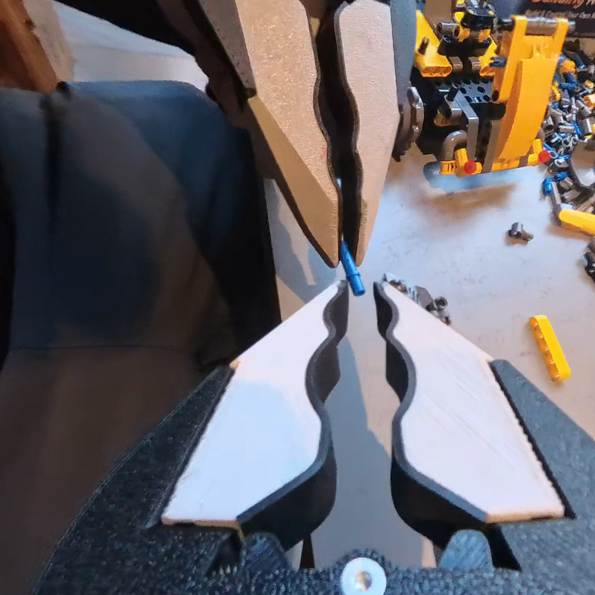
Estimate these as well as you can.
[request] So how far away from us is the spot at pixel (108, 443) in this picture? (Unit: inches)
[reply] 9.5 inches
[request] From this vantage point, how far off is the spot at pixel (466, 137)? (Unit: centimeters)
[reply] 23.5 centimeters
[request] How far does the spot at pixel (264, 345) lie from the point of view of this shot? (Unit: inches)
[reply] 4.1 inches
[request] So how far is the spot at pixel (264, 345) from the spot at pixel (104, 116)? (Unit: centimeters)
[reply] 31.1 centimeters
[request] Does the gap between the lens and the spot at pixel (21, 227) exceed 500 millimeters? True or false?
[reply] false
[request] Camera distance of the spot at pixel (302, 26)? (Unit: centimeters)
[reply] 15.0 centimeters
